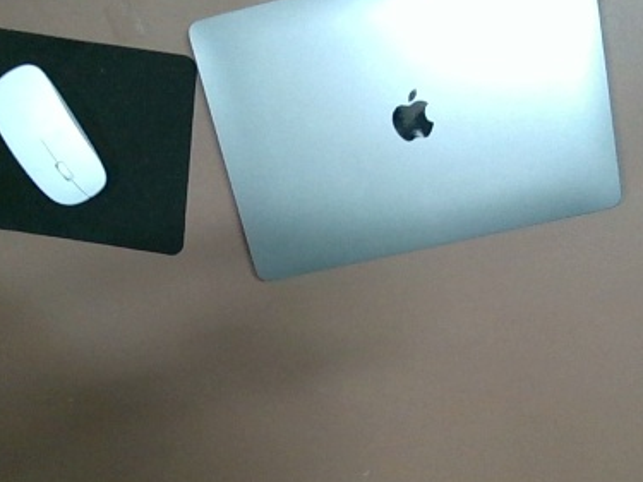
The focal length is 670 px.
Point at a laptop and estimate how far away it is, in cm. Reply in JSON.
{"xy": [415, 107], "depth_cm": 51.5}
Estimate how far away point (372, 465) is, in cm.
61.2
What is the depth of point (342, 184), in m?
0.534
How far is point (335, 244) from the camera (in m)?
0.549
